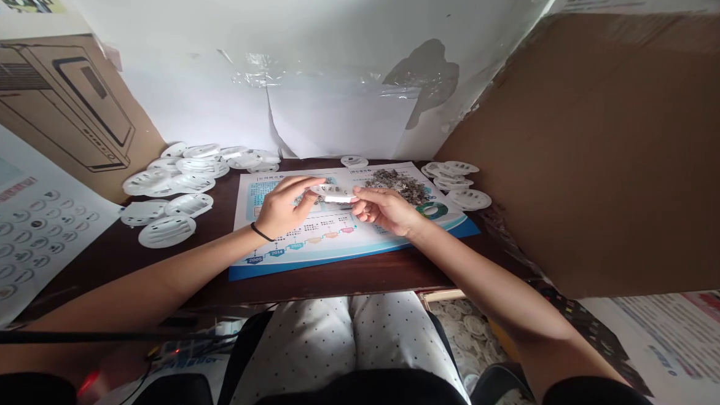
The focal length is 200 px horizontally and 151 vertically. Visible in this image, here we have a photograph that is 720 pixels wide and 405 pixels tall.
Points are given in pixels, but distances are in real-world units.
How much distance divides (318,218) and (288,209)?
3.92 inches

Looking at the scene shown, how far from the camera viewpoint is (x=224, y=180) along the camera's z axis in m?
0.401

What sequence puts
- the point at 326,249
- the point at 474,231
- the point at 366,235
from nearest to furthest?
the point at 326,249 < the point at 366,235 < the point at 474,231

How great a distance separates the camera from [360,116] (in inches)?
16.21

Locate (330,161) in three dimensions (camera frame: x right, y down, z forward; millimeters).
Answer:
(-79, -145, 518)

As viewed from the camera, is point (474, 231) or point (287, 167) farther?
point (287, 167)

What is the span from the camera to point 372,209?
30.7 cm

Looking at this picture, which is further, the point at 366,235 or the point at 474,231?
the point at 474,231

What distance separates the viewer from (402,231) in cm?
28.4

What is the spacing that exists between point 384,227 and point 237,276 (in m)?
0.220

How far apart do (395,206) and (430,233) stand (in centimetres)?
6.7

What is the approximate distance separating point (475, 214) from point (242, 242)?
0.420 metres

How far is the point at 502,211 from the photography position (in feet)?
1.313

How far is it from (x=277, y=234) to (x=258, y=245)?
0.033 metres

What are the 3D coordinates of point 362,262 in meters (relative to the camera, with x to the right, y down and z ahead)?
(0.002, 0.119, 0.298)

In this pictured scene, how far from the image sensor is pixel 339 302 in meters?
0.432

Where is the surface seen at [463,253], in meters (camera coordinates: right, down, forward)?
(0.133, 0.087, 0.268)

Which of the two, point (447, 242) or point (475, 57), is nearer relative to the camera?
point (447, 242)

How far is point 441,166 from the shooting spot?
0.453 metres

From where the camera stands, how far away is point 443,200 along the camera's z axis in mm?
437

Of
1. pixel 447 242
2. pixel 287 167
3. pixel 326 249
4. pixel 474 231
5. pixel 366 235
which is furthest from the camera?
pixel 287 167

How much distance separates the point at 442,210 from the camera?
41.4cm

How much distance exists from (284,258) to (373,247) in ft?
0.449
